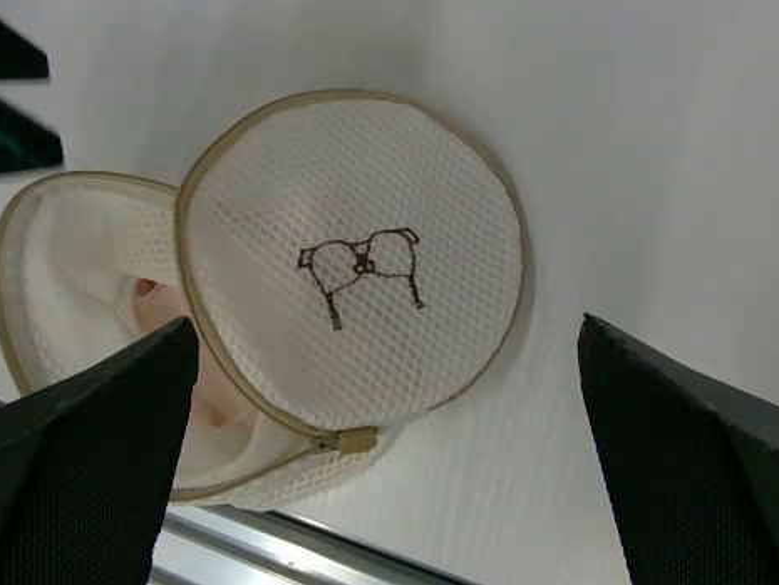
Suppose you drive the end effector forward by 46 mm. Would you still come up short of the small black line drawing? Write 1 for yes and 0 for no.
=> 1
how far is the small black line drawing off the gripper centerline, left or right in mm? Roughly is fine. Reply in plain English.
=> My estimate is 21 mm to the left.
